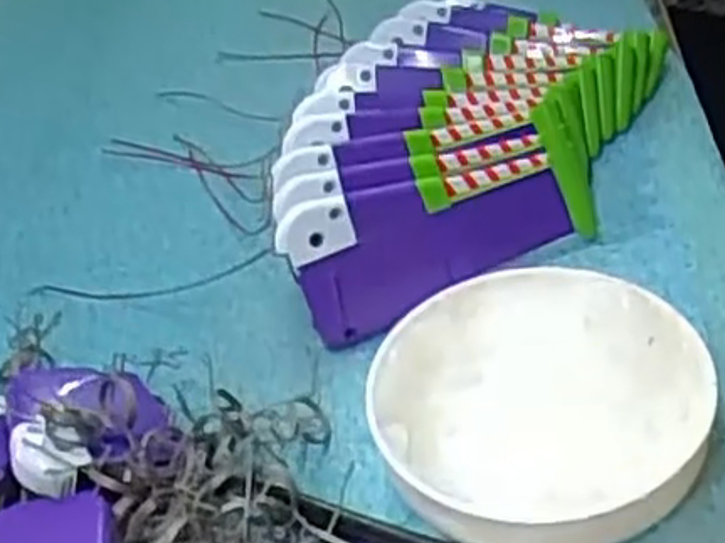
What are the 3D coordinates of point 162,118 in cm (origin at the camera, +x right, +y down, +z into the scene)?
(-9.8, -7.6, 55.4)

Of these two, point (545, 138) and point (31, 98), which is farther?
point (31, 98)

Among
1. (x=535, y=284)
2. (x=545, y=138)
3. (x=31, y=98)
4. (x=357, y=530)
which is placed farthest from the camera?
(x=31, y=98)

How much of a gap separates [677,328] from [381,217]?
0.11m

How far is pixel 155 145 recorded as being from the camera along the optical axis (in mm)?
536

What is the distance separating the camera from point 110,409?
37.0 centimetres

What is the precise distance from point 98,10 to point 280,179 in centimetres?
27.5

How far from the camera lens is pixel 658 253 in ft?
1.38

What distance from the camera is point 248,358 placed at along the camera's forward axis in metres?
0.42

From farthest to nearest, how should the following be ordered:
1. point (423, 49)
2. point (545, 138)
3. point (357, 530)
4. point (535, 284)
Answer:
point (423, 49) → point (545, 138) → point (535, 284) → point (357, 530)

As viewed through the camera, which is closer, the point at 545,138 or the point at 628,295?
the point at 628,295

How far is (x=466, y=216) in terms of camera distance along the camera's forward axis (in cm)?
41.6

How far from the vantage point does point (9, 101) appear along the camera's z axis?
0.59 m

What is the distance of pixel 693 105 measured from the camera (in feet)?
1.62

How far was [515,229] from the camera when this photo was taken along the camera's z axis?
422 mm

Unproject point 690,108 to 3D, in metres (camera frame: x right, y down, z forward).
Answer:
(0.148, -0.073, 0.490)

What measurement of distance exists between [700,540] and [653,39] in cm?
26.2

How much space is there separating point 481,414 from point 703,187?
0.15 m

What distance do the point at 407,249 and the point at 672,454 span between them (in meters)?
0.13

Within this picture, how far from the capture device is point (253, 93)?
550 mm

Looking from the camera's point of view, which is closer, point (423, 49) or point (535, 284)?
point (535, 284)

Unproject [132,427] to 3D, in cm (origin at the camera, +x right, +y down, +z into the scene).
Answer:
(-7.2, 4.9, 35.8)

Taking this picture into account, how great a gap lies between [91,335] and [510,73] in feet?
0.68
